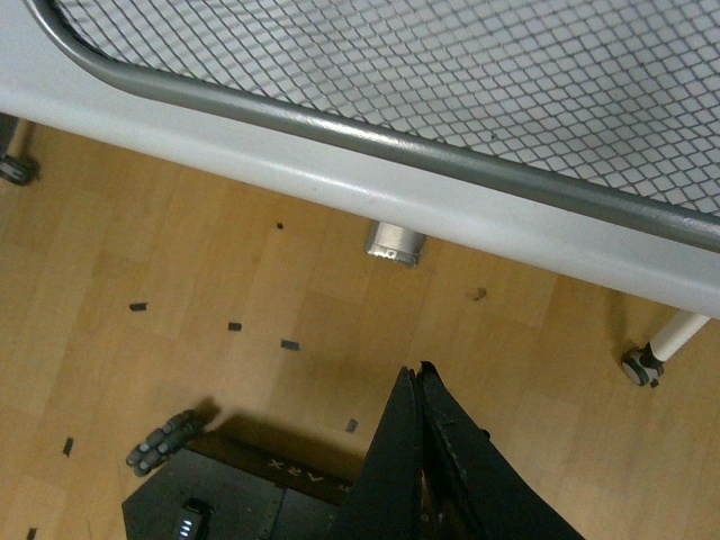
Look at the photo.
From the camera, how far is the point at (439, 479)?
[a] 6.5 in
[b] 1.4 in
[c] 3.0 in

[c]

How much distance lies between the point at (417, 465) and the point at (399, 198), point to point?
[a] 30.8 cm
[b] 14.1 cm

[b]

